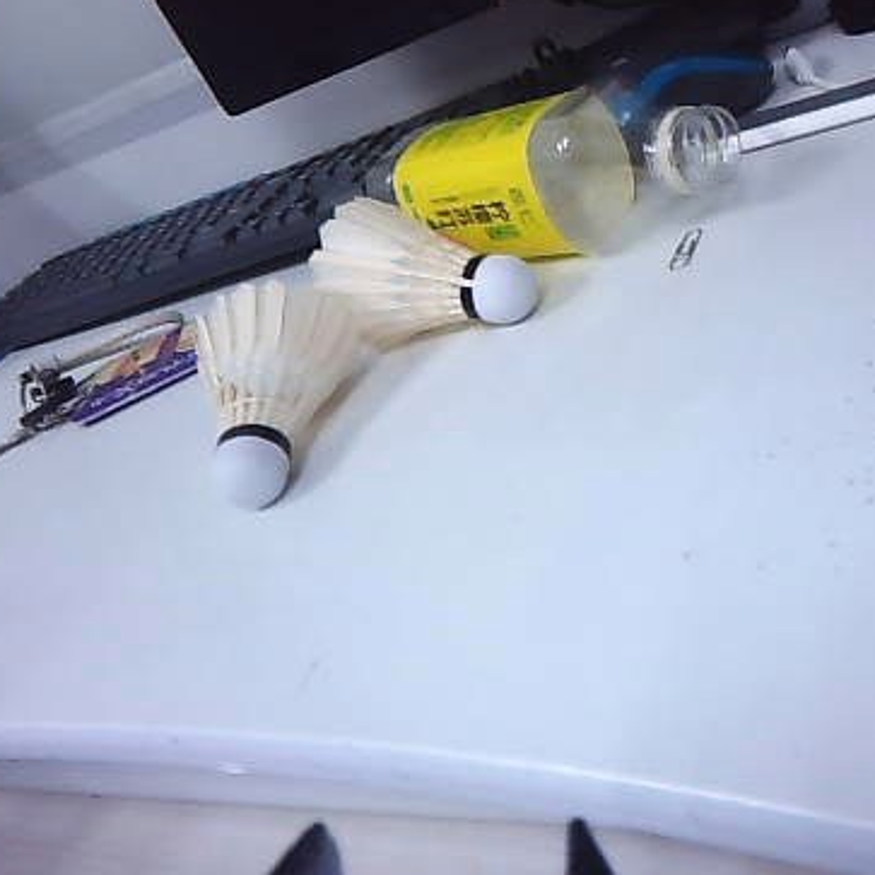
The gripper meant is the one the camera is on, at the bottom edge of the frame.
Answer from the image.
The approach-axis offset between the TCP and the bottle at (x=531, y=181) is 34 centimetres.
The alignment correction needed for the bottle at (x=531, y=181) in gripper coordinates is 1 centimetre left and 6 centimetres down.
